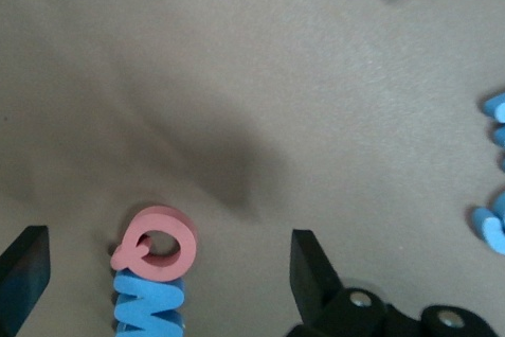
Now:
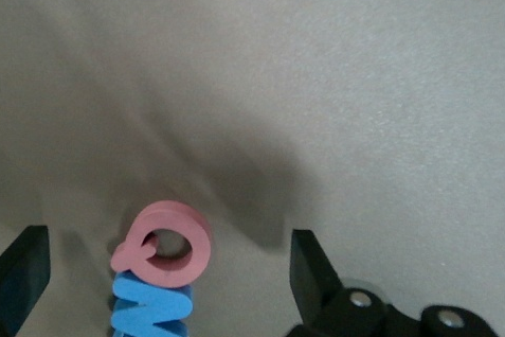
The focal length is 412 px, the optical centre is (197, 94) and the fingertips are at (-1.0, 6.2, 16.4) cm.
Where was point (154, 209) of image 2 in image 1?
[145, 213]
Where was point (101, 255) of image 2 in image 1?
[100, 252]
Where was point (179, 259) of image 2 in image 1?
[170, 256]
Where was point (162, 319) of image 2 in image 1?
[158, 309]
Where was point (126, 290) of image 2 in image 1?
[126, 286]
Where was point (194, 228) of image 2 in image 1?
[181, 228]
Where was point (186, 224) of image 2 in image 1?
[174, 225]
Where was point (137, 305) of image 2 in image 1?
[135, 299]
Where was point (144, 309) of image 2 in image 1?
[142, 302]
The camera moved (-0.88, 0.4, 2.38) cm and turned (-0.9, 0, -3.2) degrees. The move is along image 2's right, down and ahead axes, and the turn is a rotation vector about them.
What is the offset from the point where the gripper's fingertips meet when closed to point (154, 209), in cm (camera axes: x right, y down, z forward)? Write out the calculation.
Same point in image 1: (145, 213)
Lens distortion: small
With the camera's turn undone = (145, 213) rotated by (0.9, 0, 3.2) degrees = (139, 203)
Disparity in x = 139 − 154 = -15 px
Pixels from centre = 139 − 197 = -58 px
Depth = (focal length × move right − pixels from centre × move ahead) / disparity = (412 × (-0.88) − (-58) × 2.38) / (-15) = (-362.56 − (-138.04)) / (-15) = -224.52 / (-15) = 15.0 cm
Right of the camera = (x − centre x) × depth / focal length = (154 − 197) × 15.0 / 412 = -1.6 cm
Down from the camera = (y − centre y) × depth / focal length = (209 − 94) × 15.0 / 412 = 4.2 cm
Offset = (right, down, depth) − fingertips = (-1.6, 4.2, 15.0) − (-1.0, 6.2, 16.4) = (-0.6, -2.0, -1.4) cm
Between the fingers? no
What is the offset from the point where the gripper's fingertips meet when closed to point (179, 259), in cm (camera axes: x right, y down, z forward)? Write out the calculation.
Same point in image 1: (170, 256)
Lens distortion: small
With the camera's turn undone = (170, 256) rotated by (0.9, 0, 3.2) degrees = (161, 247)
Disparity in x = 161 − 179 = -18 px
Pixels from centre = 161 − 197 = -36 px
Depth = (focal length × move right − pixels from centre × move ahead) / disparity = (412 × (-0.88) − (-36) × 2.38) / (-18) = (-362.56 − (-85.68)) / (-18) = -276.88 / (-18) = 15.4 cm
Right of the camera = (x − centre x) × depth / focal length = (179 − 197) × 15.4 / 412 = -0.7 cm
Down from the camera = (y − centre y) × depth / focal length = (259 − 94) × 15.4 / 412 = 6.2 cm
Offset = (right, down, depth) − fingertips = (-0.7, 6.2, 15.4) − (-1.0, 6.2, 16.4) = (0.3, 0.0, -1.0) cm
Between the fingers? yes
